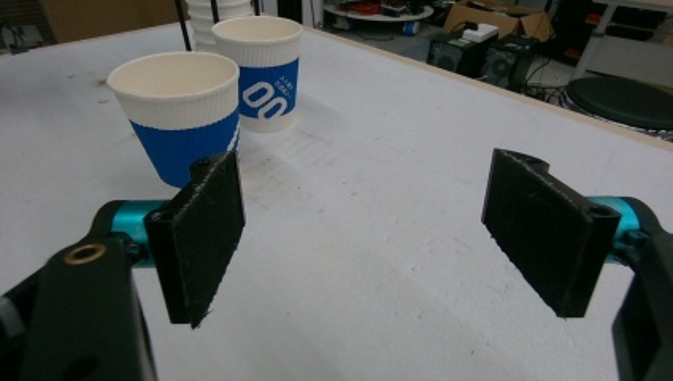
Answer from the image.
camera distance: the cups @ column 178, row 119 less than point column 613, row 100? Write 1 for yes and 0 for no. 1
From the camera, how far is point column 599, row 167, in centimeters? I'd say 31.8 cm.
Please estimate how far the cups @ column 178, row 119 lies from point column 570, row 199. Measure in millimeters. Roughly 208 mm.
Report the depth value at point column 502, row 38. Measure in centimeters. About 165.3 cm.
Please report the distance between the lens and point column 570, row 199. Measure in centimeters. It's 7.5 cm away.
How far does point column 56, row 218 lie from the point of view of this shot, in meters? Roughly 0.246 m.
